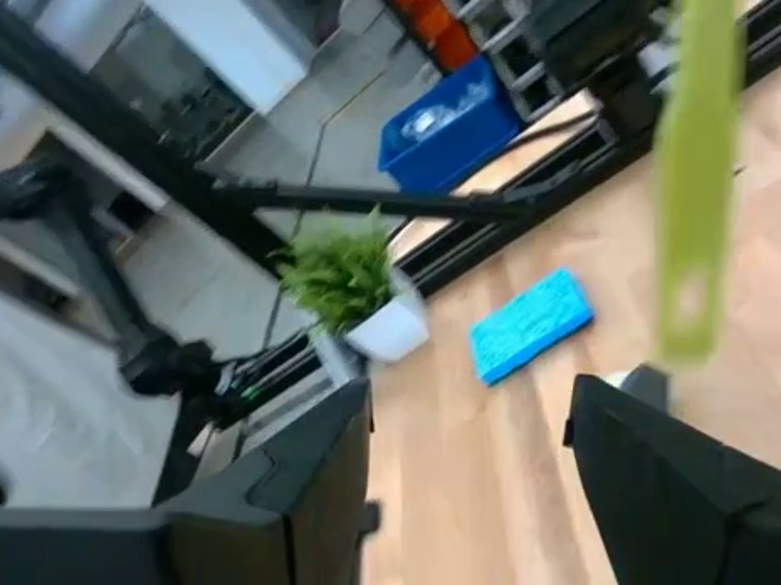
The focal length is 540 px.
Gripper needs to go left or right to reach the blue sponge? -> Right
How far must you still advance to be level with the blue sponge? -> Approx. 314 millimetres
